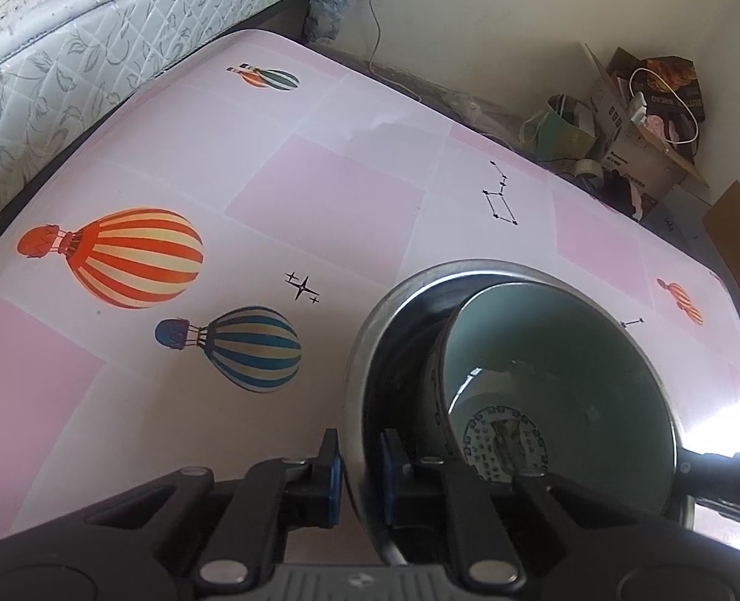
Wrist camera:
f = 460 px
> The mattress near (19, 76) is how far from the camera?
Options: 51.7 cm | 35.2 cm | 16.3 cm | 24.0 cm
35.2 cm
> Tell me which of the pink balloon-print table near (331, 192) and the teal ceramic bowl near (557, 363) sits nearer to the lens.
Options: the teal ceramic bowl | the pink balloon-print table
the teal ceramic bowl
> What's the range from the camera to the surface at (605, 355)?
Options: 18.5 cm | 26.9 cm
18.5 cm
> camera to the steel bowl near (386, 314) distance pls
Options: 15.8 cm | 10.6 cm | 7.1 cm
15.8 cm
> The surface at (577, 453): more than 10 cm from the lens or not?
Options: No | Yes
Yes
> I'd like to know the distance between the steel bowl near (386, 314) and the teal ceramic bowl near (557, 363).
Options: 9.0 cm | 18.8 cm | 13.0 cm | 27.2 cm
9.0 cm
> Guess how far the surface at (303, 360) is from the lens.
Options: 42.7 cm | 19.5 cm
19.5 cm
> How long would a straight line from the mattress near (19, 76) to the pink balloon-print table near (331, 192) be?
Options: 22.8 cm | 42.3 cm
42.3 cm
